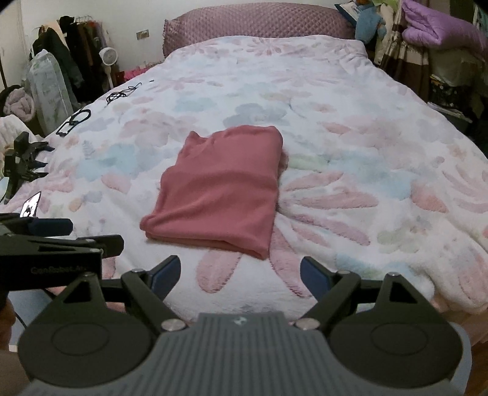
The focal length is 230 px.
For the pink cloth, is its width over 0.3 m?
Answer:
no
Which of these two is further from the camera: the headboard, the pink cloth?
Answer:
the headboard
